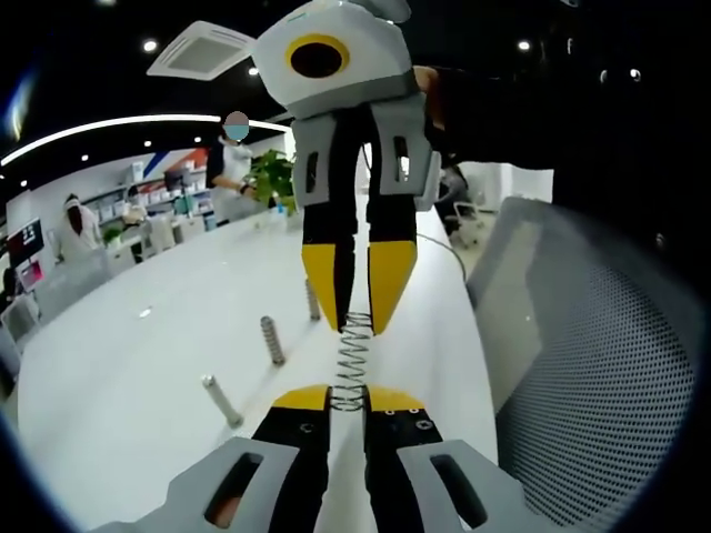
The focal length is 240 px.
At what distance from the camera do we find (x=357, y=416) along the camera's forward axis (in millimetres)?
171

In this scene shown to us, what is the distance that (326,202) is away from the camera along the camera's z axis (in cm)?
11.9

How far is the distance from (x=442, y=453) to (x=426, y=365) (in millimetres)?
180

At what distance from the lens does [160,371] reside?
206 millimetres

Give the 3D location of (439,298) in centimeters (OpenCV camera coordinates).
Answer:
(13.0, 3.4, 33.5)

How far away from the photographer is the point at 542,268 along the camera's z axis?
0.646 ft

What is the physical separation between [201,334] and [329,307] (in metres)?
0.271

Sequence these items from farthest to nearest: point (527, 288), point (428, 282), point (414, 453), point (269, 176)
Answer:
1. point (269, 176)
2. point (428, 282)
3. point (527, 288)
4. point (414, 453)

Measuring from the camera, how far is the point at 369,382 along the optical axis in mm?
206

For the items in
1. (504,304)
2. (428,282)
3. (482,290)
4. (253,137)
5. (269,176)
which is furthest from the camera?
(253,137)

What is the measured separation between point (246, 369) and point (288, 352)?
2.09 inches

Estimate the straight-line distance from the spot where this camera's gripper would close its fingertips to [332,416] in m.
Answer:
0.085

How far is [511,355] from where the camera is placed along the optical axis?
200 mm

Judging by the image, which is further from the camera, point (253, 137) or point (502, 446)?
point (253, 137)

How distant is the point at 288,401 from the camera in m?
0.084

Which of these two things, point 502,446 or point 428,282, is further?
point 428,282

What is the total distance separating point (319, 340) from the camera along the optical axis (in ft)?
0.887

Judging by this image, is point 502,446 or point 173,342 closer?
point 502,446

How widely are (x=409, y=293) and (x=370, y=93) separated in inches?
11.64

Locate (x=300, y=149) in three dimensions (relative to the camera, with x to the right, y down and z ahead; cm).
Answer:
(-3.1, -7.6, 12.5)

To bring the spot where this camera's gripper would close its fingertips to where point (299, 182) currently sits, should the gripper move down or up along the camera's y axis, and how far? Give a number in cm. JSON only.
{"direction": "up", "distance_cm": 11.2}

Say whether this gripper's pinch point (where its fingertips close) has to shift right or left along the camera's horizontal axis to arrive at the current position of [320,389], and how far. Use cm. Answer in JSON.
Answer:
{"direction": "left", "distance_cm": 1.8}

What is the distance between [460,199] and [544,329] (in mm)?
3110

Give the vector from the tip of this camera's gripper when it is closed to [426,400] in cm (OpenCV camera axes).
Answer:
(6.1, 5.1, 6.3)

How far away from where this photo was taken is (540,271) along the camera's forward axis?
0.200 metres

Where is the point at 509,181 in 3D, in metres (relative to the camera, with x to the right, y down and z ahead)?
(2.662, -1.599, 3.120)

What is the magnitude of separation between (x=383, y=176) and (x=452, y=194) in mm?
3089
